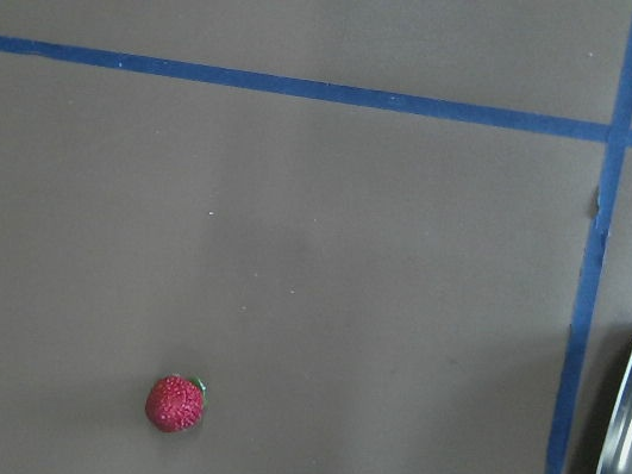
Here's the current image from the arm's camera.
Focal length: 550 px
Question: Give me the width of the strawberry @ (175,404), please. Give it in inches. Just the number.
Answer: 1.3

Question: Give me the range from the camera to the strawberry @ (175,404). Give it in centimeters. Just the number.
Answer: 29.9

